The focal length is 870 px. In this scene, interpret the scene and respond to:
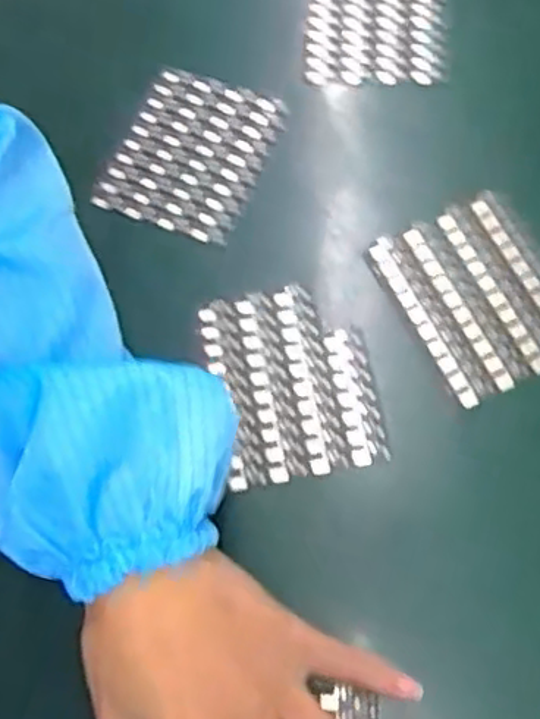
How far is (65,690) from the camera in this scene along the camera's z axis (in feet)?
1.21

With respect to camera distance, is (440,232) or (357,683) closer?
(357,683)

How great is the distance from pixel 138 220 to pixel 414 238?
0.484 feet

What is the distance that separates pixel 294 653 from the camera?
34.8 centimetres

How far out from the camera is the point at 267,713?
0.33m

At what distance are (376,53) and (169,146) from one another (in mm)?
131

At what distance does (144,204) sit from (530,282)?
8.18 inches

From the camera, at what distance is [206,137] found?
1.612 feet

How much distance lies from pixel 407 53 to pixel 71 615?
1.159ft

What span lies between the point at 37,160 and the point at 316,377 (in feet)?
0.53

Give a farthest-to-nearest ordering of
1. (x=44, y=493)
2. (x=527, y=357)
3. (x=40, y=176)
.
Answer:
(x=527, y=357) → (x=40, y=176) → (x=44, y=493)

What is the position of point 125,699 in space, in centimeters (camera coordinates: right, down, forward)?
(-5.7, 13.3, 33.8)

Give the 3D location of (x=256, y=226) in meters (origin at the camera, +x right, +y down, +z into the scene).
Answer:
(-0.007, -0.070, 0.465)

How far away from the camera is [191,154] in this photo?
0.49 meters

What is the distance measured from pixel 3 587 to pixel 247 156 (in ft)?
0.84

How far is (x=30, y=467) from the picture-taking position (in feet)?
1.10

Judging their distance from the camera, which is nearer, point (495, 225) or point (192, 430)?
point (192, 430)

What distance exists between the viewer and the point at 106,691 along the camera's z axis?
1.131 feet

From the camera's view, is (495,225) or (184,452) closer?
(184,452)

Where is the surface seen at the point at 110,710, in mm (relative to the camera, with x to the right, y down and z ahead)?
(-64, 141, 346)

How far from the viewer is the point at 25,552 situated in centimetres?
33.9

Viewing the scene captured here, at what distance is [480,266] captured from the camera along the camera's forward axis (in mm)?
443

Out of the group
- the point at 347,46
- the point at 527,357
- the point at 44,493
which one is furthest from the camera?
the point at 347,46
